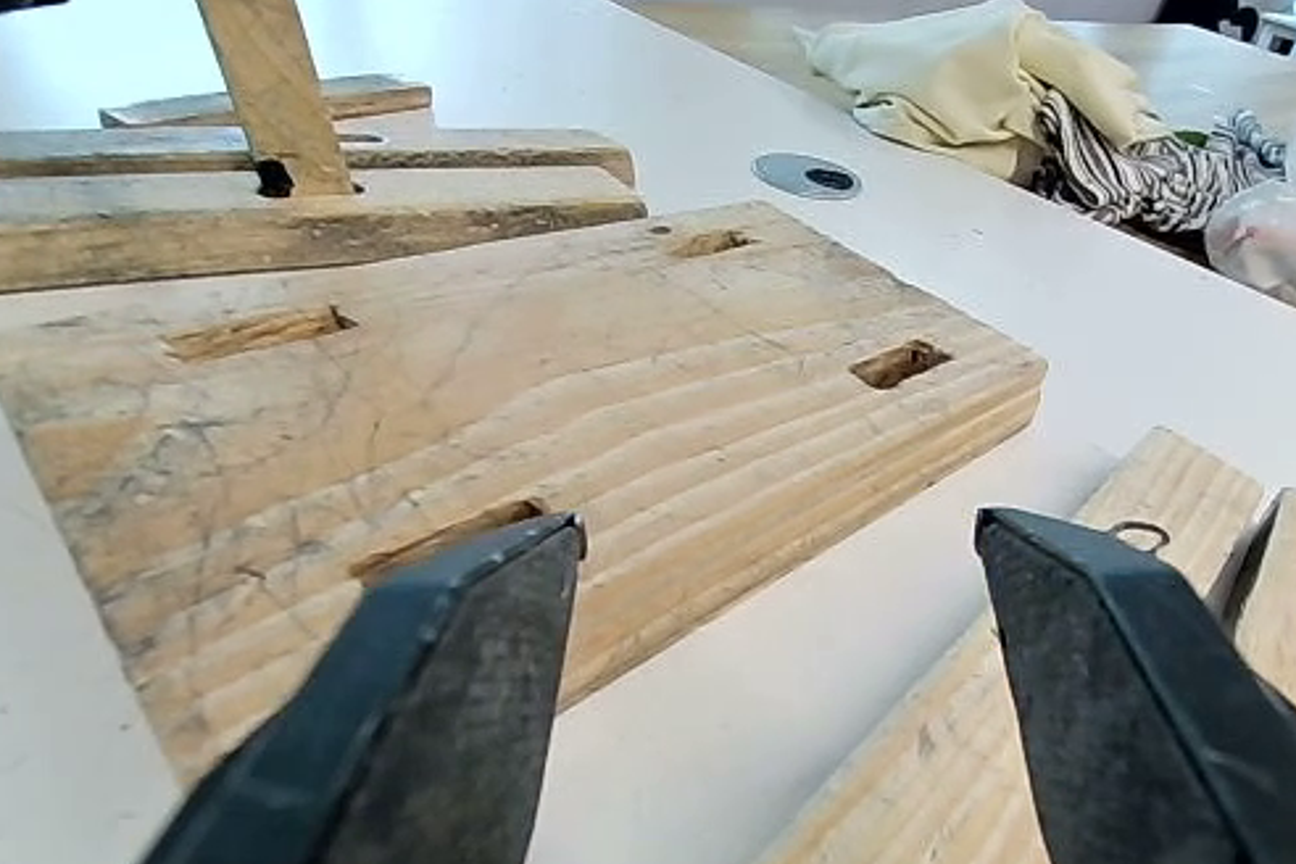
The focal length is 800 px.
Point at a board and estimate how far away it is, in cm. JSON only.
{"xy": [251, 443], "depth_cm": 15.5}
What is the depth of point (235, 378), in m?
0.169
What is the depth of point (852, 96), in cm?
54.4
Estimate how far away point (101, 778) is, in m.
0.127
